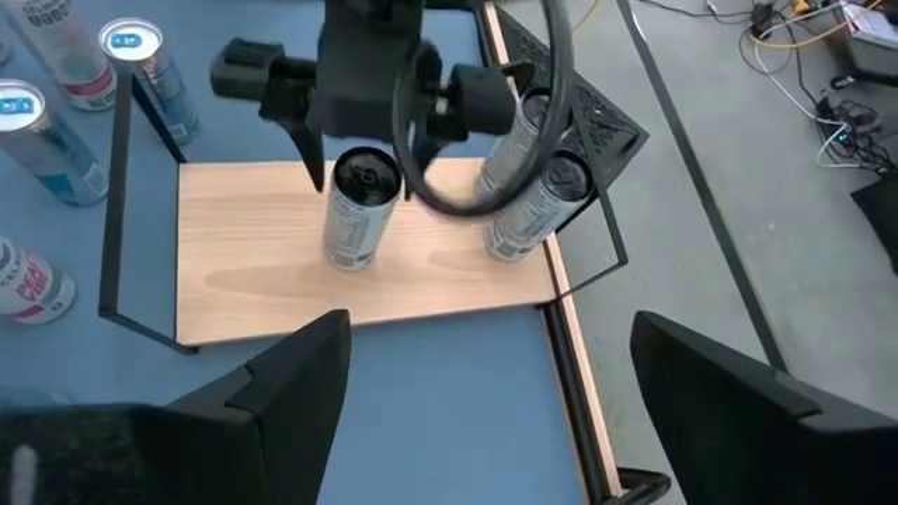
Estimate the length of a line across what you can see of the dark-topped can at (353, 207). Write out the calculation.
Actual size ≈ 5.3 cm
Edges: (328, 202), (390, 215)
Size in the image = √((390 − 328)² + (215 − 202)²) = 63 px
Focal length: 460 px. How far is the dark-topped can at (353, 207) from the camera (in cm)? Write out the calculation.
Depth = focal length × actual size ÷ size in the image = 460 × 5.3 ÷ 63 = 38.7 cm
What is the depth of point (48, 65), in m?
0.457
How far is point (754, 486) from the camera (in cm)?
6.9
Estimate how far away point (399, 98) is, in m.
0.252
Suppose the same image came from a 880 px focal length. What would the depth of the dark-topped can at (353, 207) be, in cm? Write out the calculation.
Depth = focal length × actual size ÷ size in the image = 880 × 5.3 ÷ 63 = 74.0 cm
